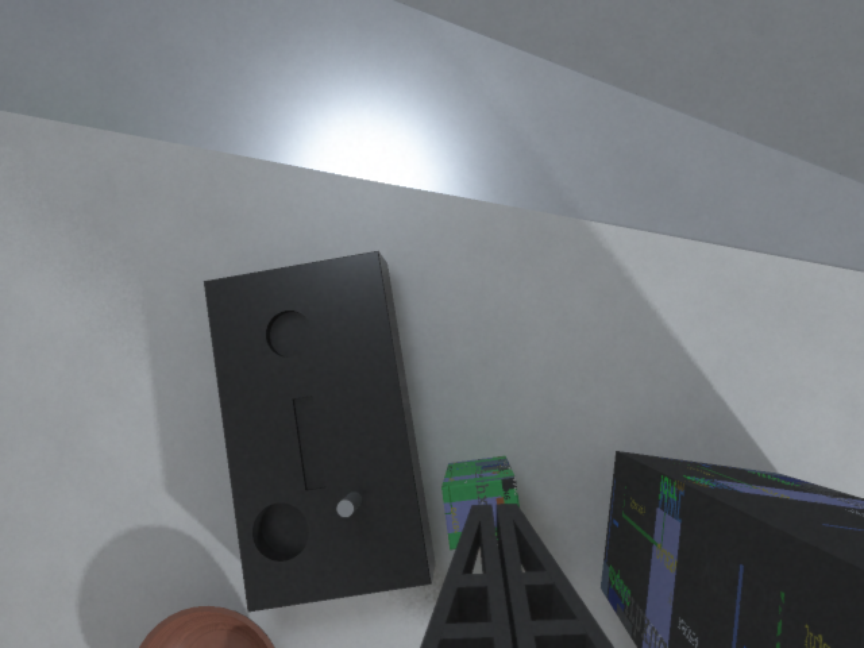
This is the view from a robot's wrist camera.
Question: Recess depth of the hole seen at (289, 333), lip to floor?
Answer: 0.8 cm

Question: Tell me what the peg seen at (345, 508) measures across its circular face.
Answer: 0.8 cm

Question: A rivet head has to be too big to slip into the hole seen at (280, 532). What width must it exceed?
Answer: 3.0 cm

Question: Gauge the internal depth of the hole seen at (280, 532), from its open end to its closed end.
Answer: 1.5 cm

